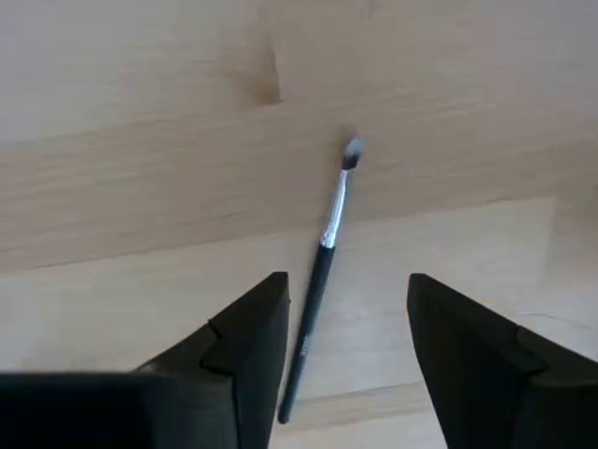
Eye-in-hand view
more remote of the paintbrush at (325, 250) and the point at (273, 55): the paintbrush at (325, 250)
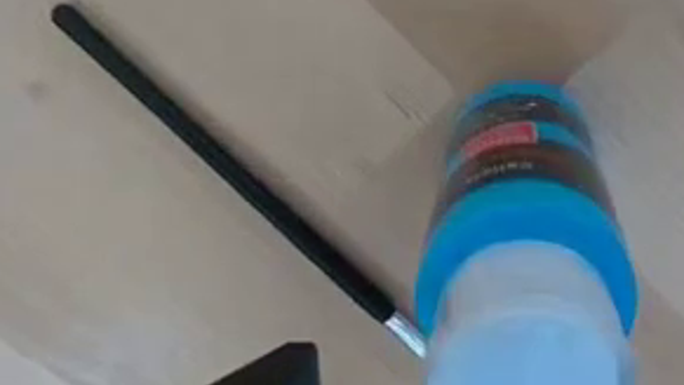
more remote of the upright blue paint pot at (522, 311) and the point at (74, 62): the point at (74, 62)
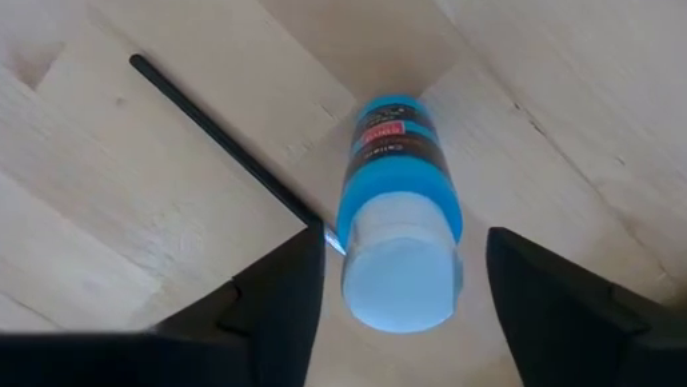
more remote of the paintbrush at (224, 142) and the blue paint pot at (399, 214): the paintbrush
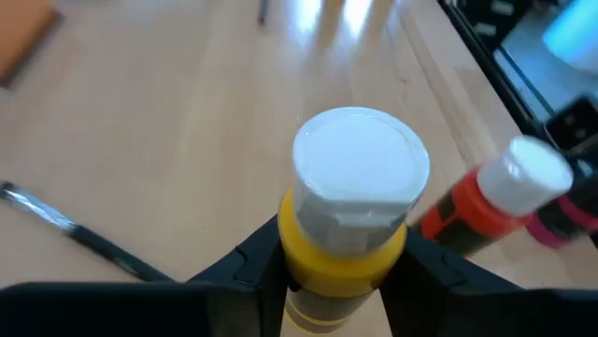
more remote of the red pot at (495, 200) and the small yellow paint pot at (355, 178): the red pot
